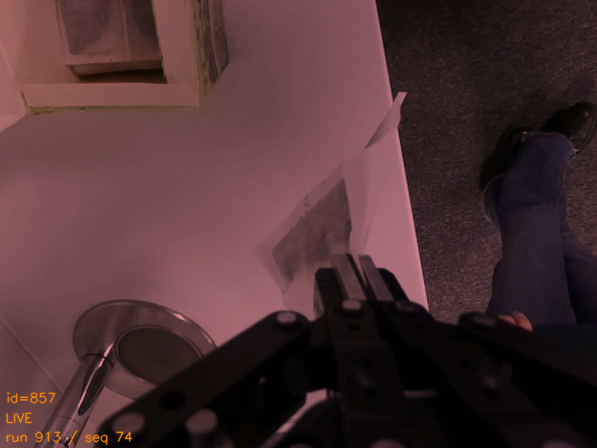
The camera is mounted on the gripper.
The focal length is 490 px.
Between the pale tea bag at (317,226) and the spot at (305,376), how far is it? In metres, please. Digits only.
0.070

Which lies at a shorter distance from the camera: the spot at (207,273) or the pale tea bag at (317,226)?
pale tea bag at (317,226)

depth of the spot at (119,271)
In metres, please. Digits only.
0.607

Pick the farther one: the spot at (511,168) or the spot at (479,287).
spot at (479,287)

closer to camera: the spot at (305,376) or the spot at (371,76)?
spot at (305,376)

